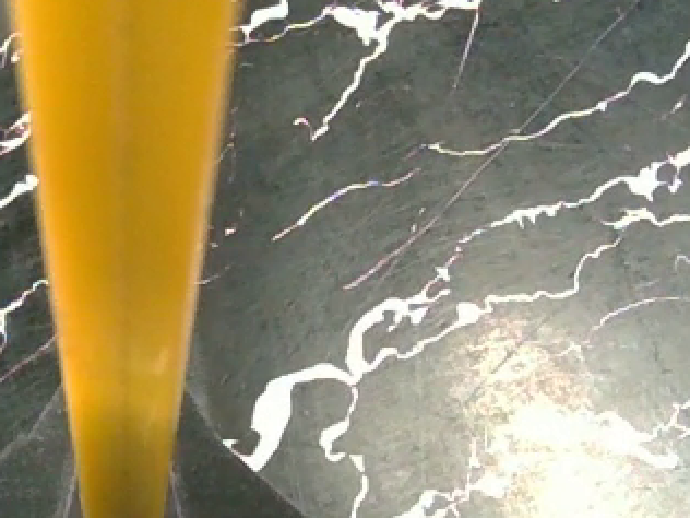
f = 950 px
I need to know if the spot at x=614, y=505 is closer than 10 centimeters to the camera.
No
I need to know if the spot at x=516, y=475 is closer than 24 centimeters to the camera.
No
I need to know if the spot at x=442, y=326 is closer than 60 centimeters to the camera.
Yes
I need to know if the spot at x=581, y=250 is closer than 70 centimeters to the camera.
Yes
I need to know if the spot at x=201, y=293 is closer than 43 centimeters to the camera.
Yes
